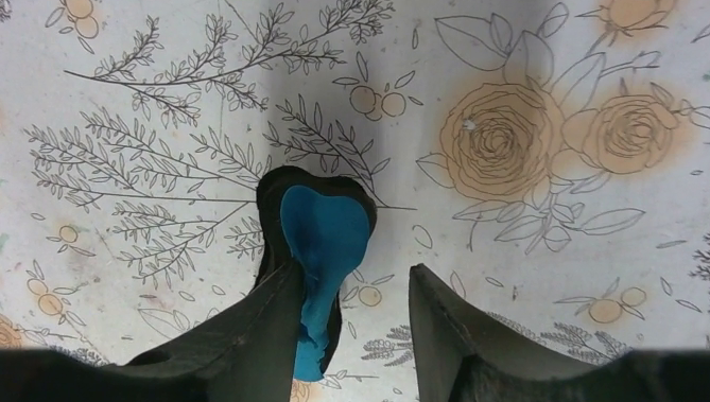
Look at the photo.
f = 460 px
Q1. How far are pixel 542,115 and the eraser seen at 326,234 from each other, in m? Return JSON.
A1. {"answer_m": 0.081}

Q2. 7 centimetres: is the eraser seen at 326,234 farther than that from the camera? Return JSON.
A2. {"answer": true}

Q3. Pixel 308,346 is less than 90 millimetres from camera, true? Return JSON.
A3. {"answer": false}

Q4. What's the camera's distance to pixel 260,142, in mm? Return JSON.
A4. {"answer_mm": 169}

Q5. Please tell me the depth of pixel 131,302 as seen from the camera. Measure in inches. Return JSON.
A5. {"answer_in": 8.0}

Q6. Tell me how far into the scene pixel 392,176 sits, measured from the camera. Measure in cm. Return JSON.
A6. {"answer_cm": 16.6}

